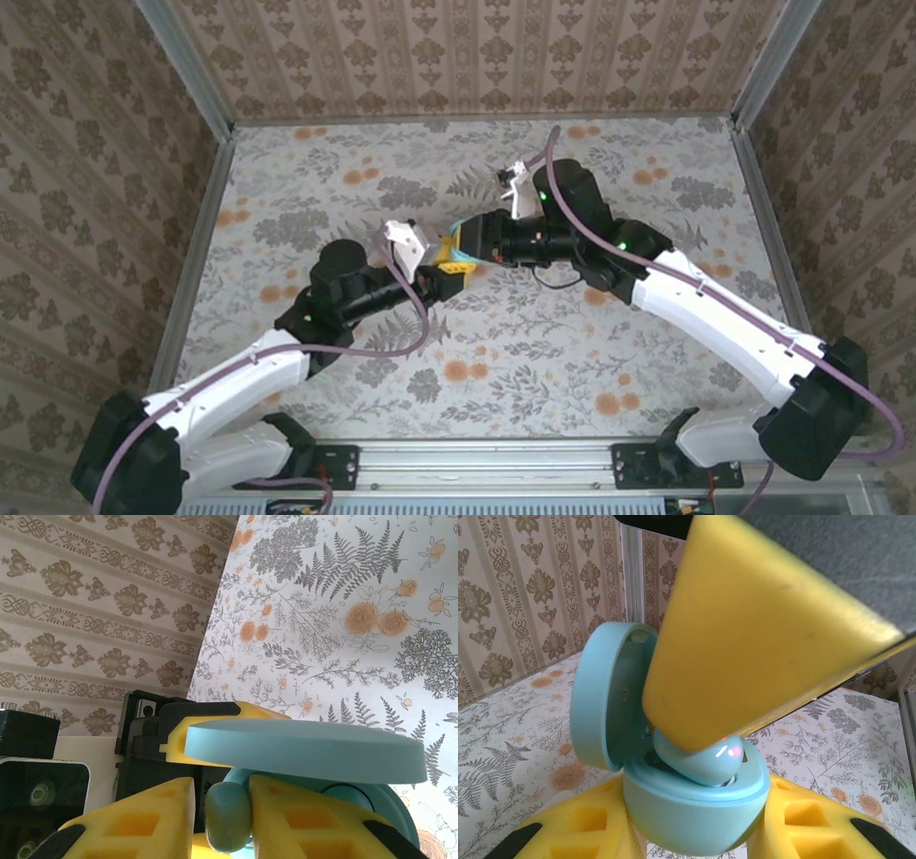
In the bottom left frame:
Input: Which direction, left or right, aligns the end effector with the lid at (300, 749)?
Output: I'd say right.
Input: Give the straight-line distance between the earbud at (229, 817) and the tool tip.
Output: My estimate: 0.015 m.
